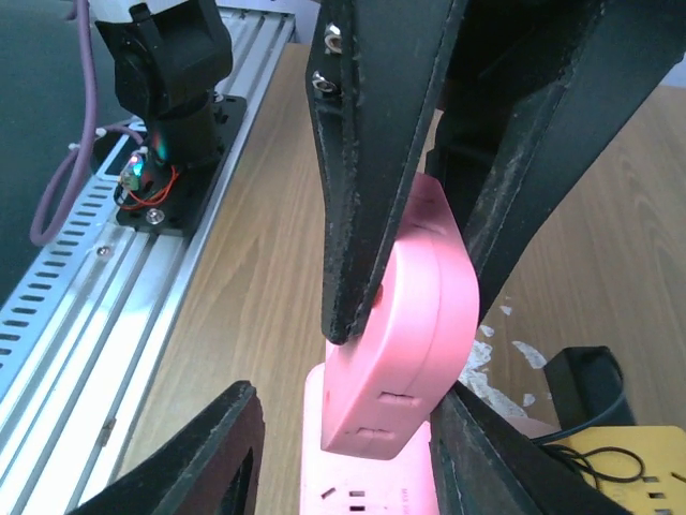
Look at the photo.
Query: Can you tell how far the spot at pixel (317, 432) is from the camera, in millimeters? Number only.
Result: 222
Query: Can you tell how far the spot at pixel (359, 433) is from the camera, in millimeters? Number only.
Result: 90
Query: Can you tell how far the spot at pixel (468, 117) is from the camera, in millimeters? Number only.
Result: 108
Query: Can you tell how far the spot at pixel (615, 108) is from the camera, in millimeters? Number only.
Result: 74
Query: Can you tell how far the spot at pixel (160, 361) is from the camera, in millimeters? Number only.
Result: 299
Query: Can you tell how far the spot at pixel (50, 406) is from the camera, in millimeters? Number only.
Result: 276
